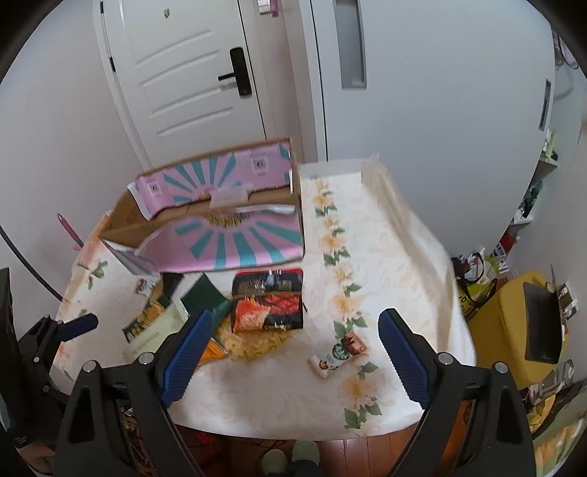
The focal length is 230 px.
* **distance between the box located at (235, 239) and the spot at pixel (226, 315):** 90 mm
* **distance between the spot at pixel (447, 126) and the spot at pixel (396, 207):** 285 mm
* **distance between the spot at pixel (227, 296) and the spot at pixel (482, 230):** 860 mm
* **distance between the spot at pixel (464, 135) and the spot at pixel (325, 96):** 342 mm
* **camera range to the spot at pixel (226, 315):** 229 mm
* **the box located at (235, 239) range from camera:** 264 mm
